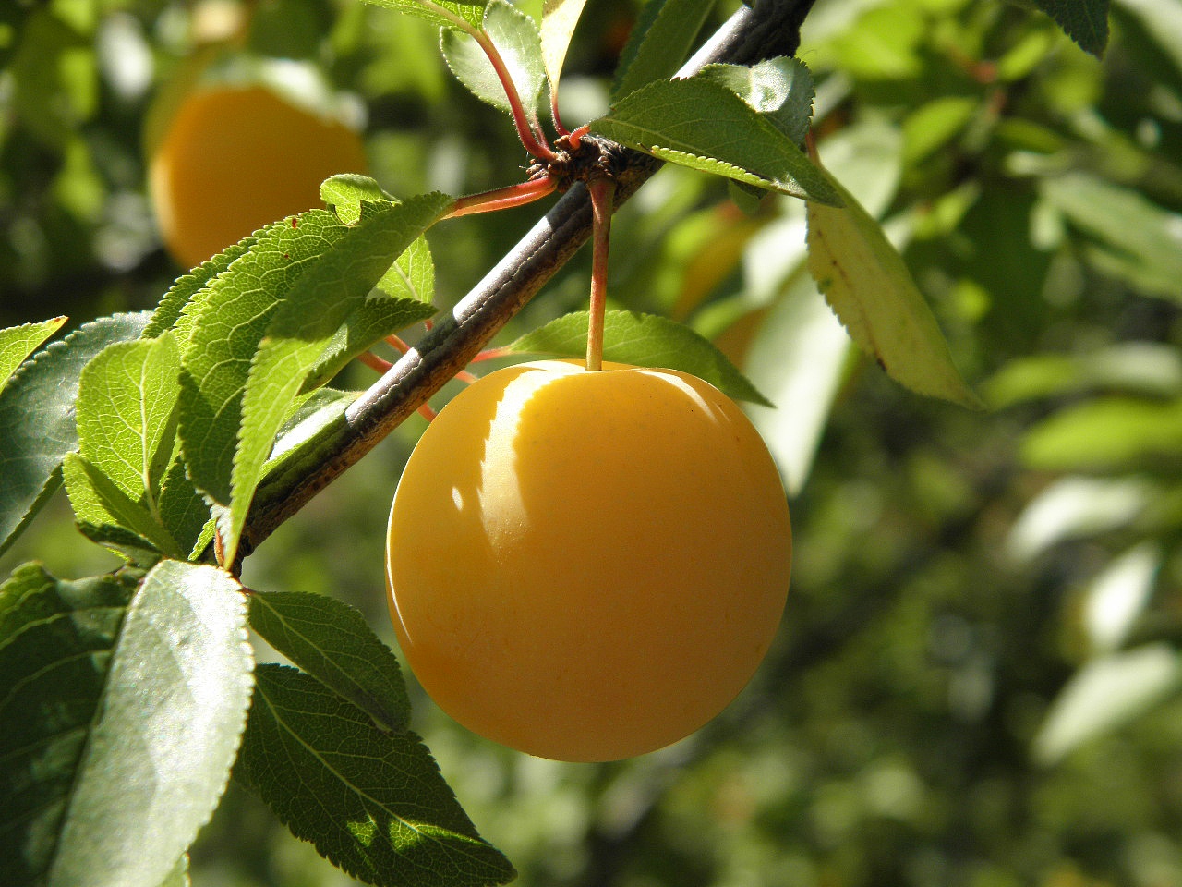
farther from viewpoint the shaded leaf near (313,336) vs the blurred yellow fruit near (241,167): blurred yellow fruit
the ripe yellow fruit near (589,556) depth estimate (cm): 10.5
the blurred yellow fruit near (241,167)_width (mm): 29
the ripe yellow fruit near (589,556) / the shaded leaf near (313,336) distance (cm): 2.3
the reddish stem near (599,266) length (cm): 1.4
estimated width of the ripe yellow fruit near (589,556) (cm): 2.9
